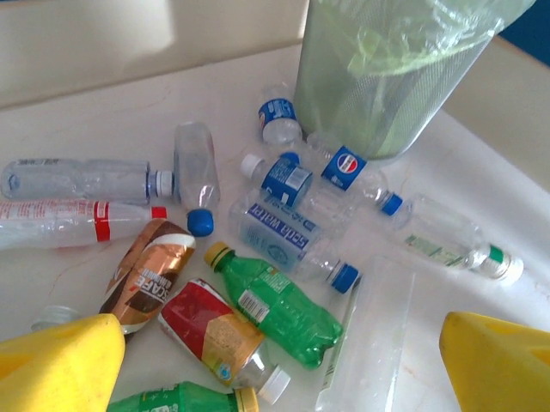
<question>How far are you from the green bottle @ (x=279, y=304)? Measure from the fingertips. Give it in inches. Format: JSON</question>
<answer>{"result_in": 9.3}</answer>
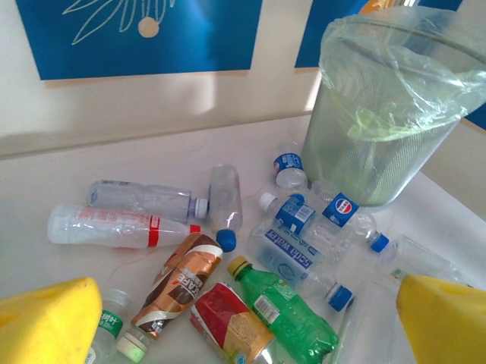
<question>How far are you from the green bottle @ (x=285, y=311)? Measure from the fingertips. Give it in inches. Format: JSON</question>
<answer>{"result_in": 11.3}</answer>
